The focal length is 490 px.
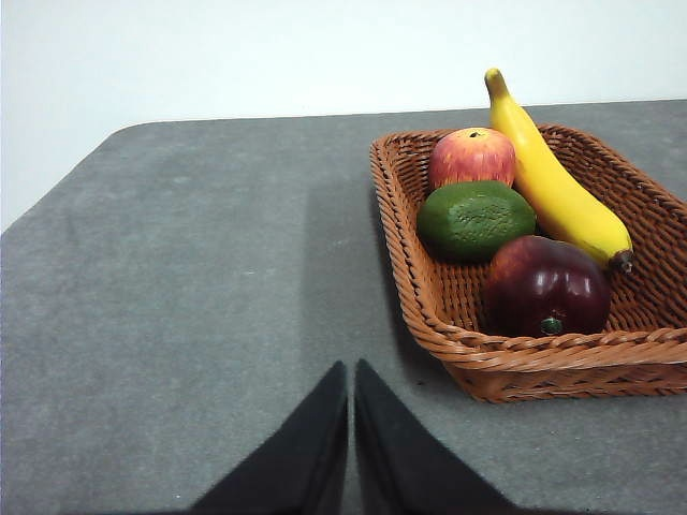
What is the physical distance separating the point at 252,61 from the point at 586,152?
0.45m

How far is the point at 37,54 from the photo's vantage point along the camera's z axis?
0.64 m

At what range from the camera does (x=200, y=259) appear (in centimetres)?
38.9

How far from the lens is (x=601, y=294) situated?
252 millimetres

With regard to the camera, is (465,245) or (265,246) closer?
(465,245)

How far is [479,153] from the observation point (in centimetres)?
37.0

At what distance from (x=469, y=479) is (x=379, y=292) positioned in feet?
0.90

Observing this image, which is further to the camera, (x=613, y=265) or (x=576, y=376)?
(x=613, y=265)

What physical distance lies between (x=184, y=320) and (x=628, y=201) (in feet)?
1.06

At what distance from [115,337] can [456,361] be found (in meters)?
0.22

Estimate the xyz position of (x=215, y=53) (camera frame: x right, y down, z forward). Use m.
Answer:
(-0.181, -0.272, 0.649)

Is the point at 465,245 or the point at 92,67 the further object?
the point at 92,67

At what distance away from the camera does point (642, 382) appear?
250 mm

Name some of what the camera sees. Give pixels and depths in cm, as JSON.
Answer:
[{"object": "wicker basket", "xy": [516, 355], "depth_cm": 20.8}, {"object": "plum", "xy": [544, 287], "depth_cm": 25.4}, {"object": "red apple", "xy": [472, 157], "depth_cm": 37.0}, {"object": "dark green fruit", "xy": [477, 219], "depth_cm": 32.7}, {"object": "banana", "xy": [553, 184], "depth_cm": 36.9}]

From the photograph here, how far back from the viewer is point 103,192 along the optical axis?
0.50m

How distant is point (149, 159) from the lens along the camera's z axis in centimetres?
57.6

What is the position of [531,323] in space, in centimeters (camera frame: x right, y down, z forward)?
(9.5, 3.5, 25.9)

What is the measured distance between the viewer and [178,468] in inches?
9.19
